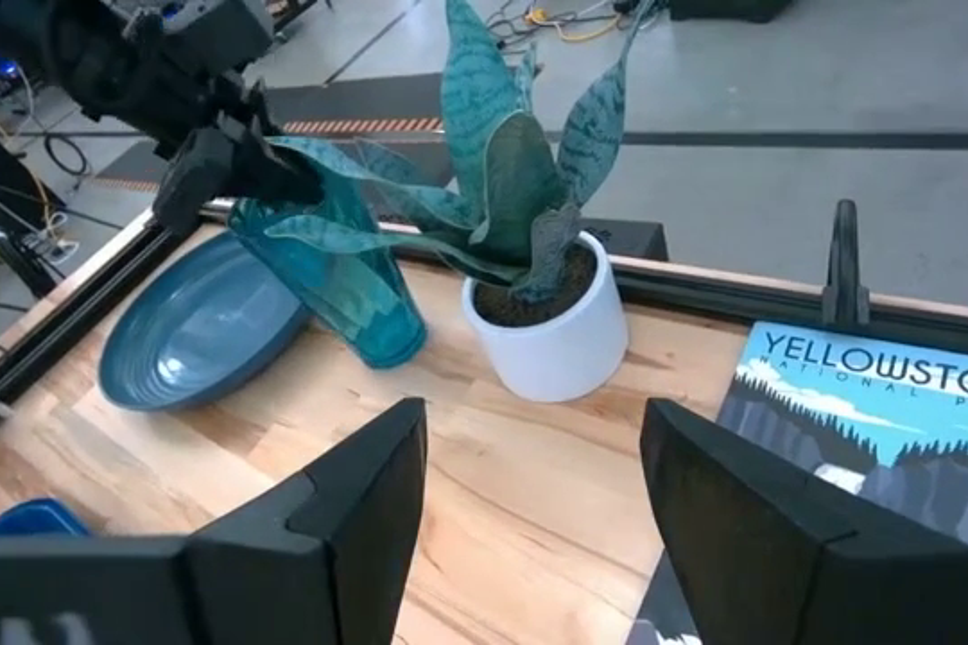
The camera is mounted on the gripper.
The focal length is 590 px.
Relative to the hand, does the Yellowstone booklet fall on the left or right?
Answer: Right.
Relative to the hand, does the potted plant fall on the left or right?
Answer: Right.
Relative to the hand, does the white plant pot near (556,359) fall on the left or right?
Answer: Right.
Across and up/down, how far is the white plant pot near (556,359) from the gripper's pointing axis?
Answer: 3.6 cm to the right, 9.0 cm down.
